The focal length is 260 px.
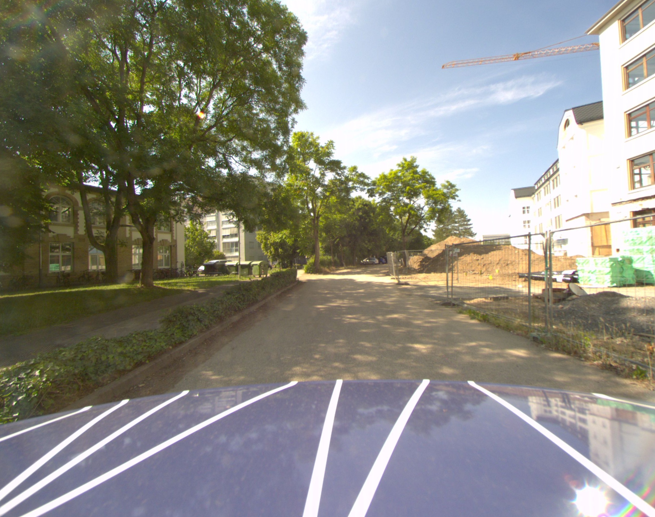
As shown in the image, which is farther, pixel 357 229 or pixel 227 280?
pixel 357 229

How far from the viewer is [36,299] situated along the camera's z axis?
11.8 meters

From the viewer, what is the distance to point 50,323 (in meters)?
6.98

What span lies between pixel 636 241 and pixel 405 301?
11600mm

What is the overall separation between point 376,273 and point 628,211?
20.7 meters

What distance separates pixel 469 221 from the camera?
7481 cm

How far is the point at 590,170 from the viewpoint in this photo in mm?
28985

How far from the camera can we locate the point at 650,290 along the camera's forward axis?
1016 cm

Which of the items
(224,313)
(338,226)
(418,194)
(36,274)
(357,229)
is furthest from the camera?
(357,229)

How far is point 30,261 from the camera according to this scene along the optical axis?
1148cm

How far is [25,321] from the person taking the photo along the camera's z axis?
743cm

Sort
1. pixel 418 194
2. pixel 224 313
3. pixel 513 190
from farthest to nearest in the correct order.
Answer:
pixel 513 190 > pixel 418 194 > pixel 224 313

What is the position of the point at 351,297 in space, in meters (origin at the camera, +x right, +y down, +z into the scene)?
(1.11, 1.71, 11.36)

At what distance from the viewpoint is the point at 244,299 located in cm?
779

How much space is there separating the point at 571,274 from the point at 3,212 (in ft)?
81.2

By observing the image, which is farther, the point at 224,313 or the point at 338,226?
the point at 338,226

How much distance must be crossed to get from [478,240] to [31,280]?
153 feet

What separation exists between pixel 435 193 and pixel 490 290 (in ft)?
41.9

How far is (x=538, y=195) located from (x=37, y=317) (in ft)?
277

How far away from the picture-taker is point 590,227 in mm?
29325

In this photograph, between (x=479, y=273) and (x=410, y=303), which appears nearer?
(x=410, y=303)

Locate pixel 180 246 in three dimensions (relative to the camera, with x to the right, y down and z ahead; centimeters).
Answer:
(-1497, -130, 2720)

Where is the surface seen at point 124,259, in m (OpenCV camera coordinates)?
(-17.33, 0.04, 22.94)
